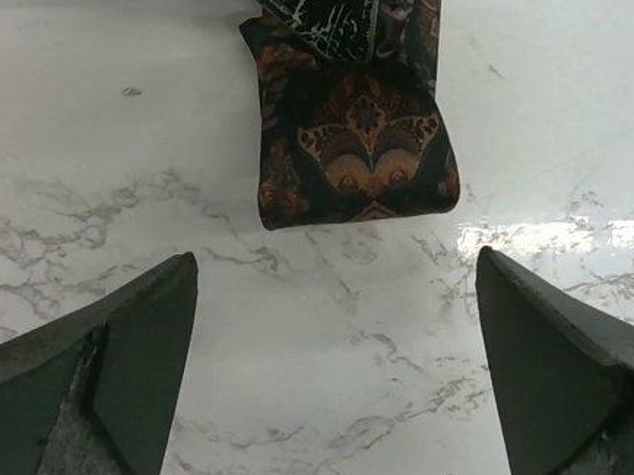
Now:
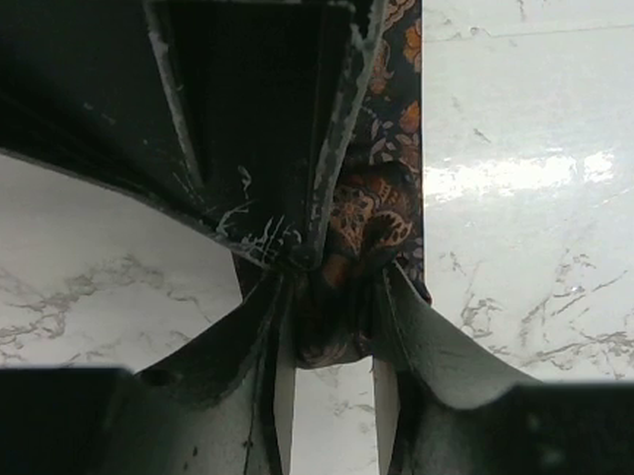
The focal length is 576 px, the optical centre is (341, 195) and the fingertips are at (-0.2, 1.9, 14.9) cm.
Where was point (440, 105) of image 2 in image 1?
[458, 41]
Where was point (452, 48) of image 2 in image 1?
out of view
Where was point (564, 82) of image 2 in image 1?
[572, 25]
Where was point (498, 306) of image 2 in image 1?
[511, 240]
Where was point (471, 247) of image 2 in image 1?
[485, 179]
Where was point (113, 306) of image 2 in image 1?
[151, 219]
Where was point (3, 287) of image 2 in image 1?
[55, 195]
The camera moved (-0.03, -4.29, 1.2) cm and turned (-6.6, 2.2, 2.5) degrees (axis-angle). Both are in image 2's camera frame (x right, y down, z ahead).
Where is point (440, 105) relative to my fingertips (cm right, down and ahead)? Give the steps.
In image 1: (458, 41)
Lens distortion: small
With the camera's turn undone = (458, 41) rotated by (6.6, -2.2, -2.5) degrees = (431, -36)
Disparity in y = -36 - 105 = -141 px
Pixels from centre = -36 - 195 = -231 px
Depth = (focal length * move down - pixels from centre * move ahead) / disparity = (576 * (-4.29) - (-231) * 1.2) / (-141) = (-2471.04 - (-277.2)) / (-141) = -2193.84 / (-141) = 15.6 cm
Right of the camera = (x - centre x) * depth / focal length = (440 - 341) * 15.6 / 576 = 2.7 cm
Down from the camera = (y - centre y) * depth / focal length = (105 - 195) * 15.6 / 576 = -2.4 cm
Offset = (right, down, depth) - fingertips = (2.7, -2.4, 15.6) - (-0.2, 1.9, 14.9) = (2.9, -4.3, 0.7) cm
Between the fingers? no
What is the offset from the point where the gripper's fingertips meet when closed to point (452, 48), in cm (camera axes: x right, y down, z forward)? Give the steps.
In image 1: out of view, so can't triangulate
Depth ~ 15.2 cm
Right of the camera = (x - centre x) * depth / focal length = (452 - 341) * 15.2 / 576 = 2.9 cm
Down from the camera = (y - centre y) * depth / focal length = (48 - 195) * 15.2 / 576 = -3.9 cm
Offset = (right, down, depth) - fingertips = (2.9, -3.9, 15.2) - (-0.2, 1.9, 14.9) = (3.1, -5.8, 0.3) cm
Between the fingers? no
